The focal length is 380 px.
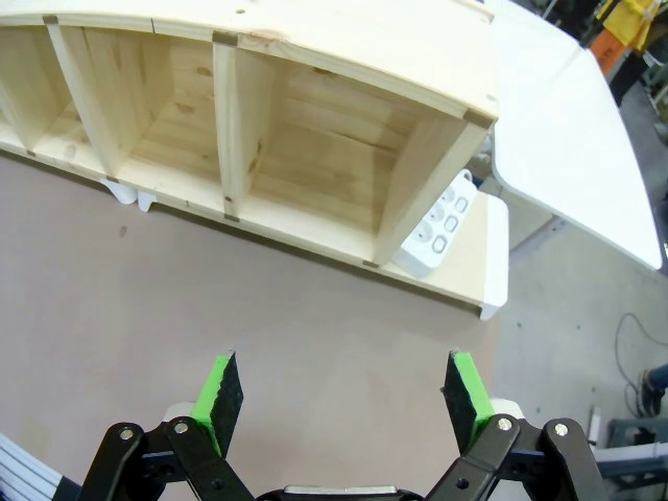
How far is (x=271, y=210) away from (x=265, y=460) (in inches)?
12.35

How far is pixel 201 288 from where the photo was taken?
0.478 meters

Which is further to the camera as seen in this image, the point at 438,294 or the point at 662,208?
the point at 662,208

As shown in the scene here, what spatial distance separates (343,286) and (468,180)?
0.252 metres

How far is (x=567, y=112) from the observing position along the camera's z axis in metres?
0.924

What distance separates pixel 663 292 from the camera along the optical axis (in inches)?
77.93

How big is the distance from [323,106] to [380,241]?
20.4 cm

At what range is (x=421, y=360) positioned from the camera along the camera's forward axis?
0.505m

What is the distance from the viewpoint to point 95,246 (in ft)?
1.528

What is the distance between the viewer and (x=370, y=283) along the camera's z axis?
1.759 feet

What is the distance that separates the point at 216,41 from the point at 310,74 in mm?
236

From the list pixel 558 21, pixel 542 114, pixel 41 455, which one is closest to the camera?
pixel 41 455

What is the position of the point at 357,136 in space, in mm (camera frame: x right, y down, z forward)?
(27, -179, 534)

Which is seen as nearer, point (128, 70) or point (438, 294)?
point (128, 70)

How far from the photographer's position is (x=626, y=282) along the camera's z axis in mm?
1908

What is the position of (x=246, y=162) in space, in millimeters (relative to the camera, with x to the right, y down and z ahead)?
(-104, -109, 411)

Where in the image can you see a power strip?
(438,235)

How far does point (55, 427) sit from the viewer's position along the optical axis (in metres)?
0.356
